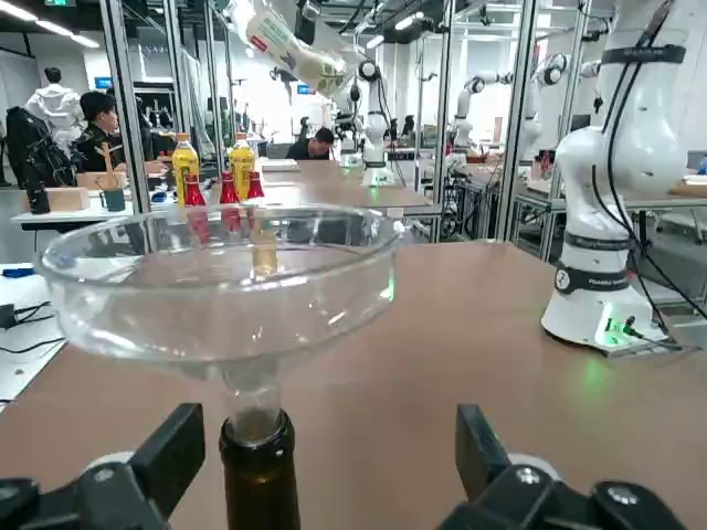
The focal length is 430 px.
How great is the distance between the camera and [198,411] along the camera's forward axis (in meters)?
0.14

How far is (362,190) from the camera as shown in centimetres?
242.9

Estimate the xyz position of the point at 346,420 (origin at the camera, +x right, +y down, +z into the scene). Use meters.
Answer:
(-0.013, 0.213, 0.611)

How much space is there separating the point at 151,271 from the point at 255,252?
0.164 feet

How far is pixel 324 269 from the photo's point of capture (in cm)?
12.1

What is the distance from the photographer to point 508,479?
0.09 metres

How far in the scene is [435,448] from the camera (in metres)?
0.56

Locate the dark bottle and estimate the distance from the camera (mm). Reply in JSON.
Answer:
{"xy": [260, 474], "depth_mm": 162}

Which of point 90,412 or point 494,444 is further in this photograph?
point 90,412

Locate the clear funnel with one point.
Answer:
[221,283]

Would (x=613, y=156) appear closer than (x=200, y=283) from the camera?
No

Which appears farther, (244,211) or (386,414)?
(386,414)

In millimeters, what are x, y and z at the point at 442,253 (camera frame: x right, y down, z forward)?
(273, -56, 1350)

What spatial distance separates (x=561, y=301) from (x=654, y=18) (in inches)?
18.29

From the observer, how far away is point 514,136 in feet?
4.51

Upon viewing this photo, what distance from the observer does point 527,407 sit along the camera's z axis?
633 millimetres

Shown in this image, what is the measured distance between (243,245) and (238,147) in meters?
0.97

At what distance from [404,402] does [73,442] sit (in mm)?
460

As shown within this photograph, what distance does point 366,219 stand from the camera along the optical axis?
0.619ft
